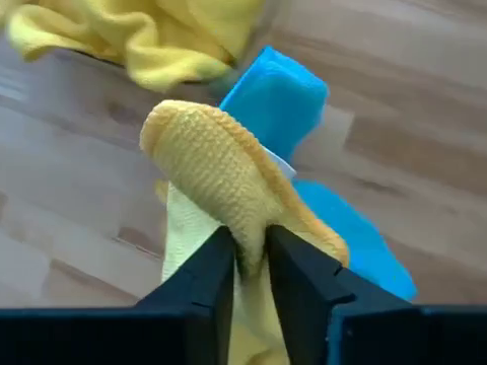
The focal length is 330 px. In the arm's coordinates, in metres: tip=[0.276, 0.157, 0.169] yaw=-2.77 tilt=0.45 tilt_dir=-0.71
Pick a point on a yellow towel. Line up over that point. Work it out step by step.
Yellow towel: at (227, 193)
Going straight down, the gripper lands at: (254, 239)
Error right in the image ~ -0.006 m
Error up in the image ~ 0.015 m
Image right, in the arm's axes = (cos(yaw), sin(yaw)) = (cos(-2.77), sin(-2.77)) = (-0.932, -0.363)
Image up, in the arm's axes = (-sin(yaw), cos(yaw)) = (0.363, -0.932)
Move = error right * image right + error up * image up = -0.006 * (-0.932, -0.363) + 0.015 * (0.363, -0.932) = (0.011, -0.012) m
New position = tip + move = (0.276, 0.157) + (0.011, -0.012) = (0.287, 0.145) m
Distance to move = sqrt(0.011**2 + (-0.012)**2) = 0.016 m
Already lined up (within 0.02 m)? 0.016 < 0.02, so yes
